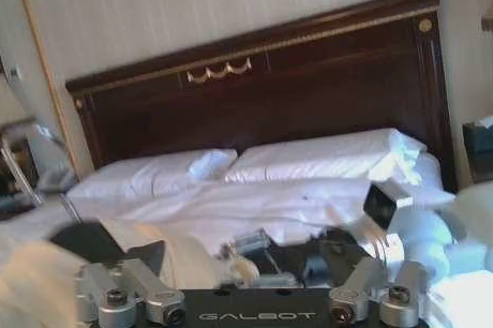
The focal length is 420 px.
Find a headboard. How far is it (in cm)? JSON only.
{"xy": [354, 69], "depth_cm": 179.4}
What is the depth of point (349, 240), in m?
0.449
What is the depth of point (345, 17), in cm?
174.7
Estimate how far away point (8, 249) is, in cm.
151.3
